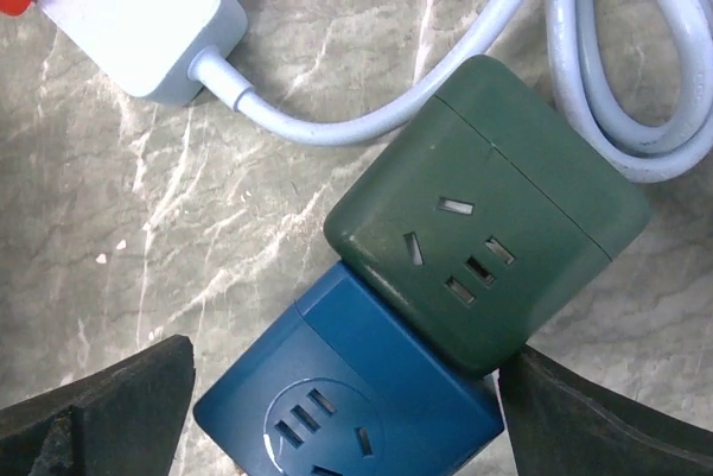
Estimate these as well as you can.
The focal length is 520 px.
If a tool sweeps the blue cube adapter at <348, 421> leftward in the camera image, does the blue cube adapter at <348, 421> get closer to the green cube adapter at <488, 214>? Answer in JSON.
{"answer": "no"}
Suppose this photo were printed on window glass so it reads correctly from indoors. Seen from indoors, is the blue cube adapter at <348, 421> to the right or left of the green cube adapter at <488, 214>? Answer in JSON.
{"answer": "left"}
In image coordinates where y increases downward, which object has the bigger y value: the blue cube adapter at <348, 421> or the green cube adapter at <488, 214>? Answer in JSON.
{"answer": "the blue cube adapter"}
